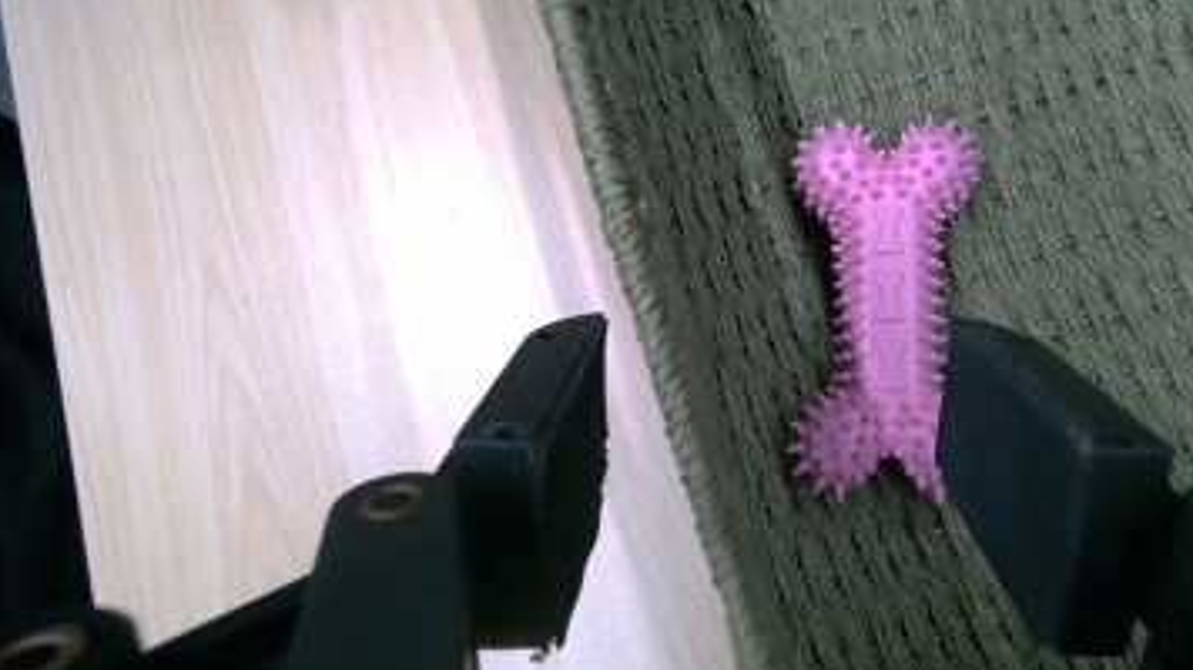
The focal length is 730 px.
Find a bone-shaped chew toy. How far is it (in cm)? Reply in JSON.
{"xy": [886, 309], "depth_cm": 21.6}
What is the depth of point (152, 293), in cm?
28.7
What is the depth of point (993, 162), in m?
0.250
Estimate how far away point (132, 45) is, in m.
0.309
